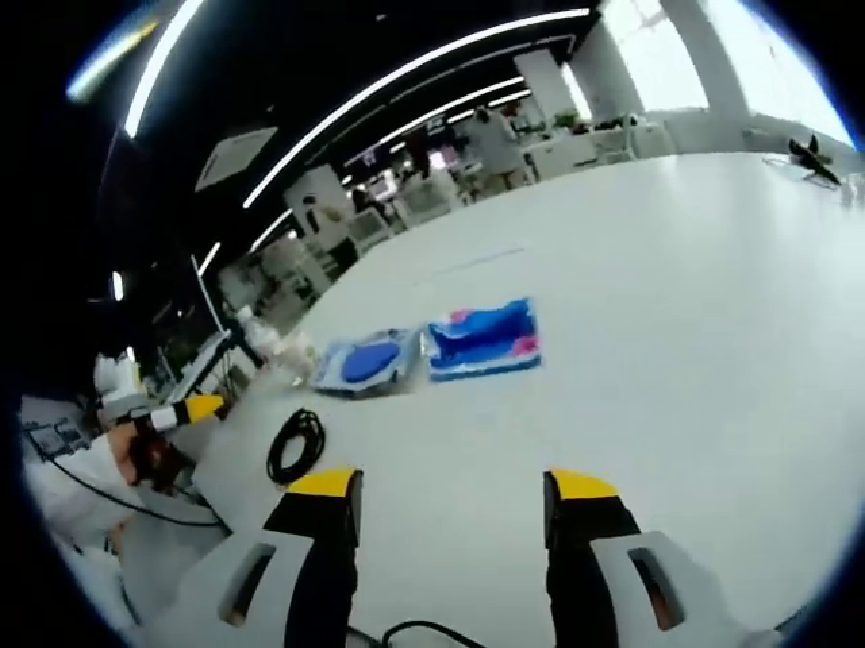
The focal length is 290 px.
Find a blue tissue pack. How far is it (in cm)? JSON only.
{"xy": [473, 343], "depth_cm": 32.1}
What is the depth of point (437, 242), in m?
0.792
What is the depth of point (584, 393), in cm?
21.7
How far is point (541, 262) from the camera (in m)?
0.425
